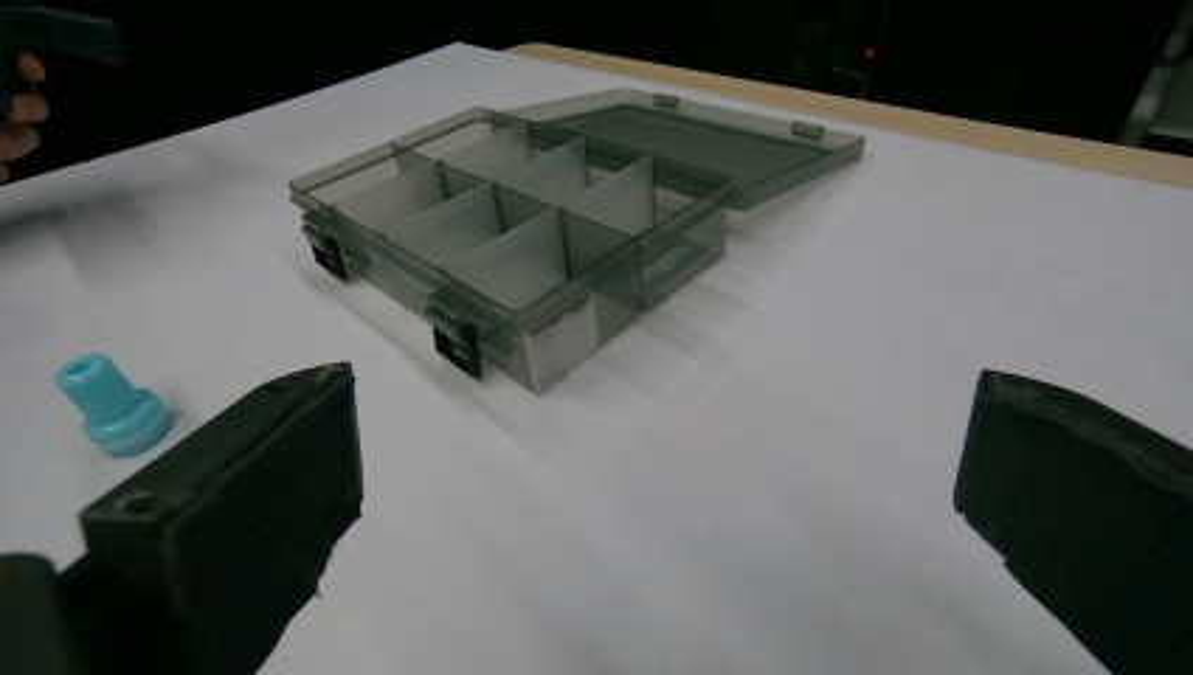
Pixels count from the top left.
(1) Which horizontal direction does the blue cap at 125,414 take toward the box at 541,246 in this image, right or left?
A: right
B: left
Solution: A: right
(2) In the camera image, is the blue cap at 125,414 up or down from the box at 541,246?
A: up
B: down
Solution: B: down
